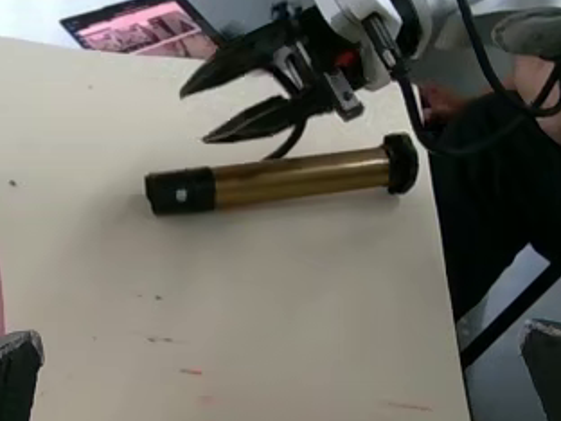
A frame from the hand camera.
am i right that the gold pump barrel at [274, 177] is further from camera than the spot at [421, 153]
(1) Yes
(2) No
(2) No
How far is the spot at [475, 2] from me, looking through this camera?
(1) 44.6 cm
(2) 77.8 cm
(1) 44.6 cm
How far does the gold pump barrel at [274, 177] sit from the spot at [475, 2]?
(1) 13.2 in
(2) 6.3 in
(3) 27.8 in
(2) 6.3 in
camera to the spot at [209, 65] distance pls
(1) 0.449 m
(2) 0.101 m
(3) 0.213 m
(1) 0.449 m
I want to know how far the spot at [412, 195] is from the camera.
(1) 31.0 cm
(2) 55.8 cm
(2) 55.8 cm
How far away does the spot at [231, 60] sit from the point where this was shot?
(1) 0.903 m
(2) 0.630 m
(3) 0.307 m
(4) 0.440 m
(4) 0.440 m
